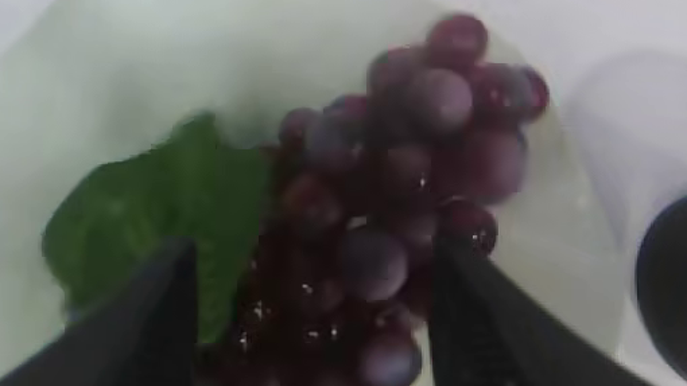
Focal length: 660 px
(1) Looking at a see-through print of this image from behind, is the grape at (372, 258) to the right or left of the green leaf?
Solution: left
(2) Swinging the camera to the right, is the green leaf lost from view earlier or later than the middle of the current shot?
Solution: earlier
(3) Treating the picture as a map oriented with north at the top, which is further south: the grape at (372, 258) or the green leaf?
Solution: the grape
